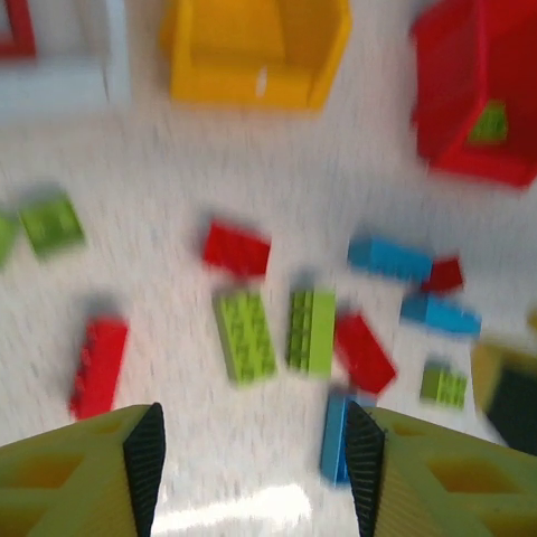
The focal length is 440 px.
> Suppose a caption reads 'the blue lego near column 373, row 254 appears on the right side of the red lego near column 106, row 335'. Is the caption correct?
yes
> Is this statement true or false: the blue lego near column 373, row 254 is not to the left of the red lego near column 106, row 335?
true
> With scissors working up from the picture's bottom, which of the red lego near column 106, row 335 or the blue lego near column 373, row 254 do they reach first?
the red lego
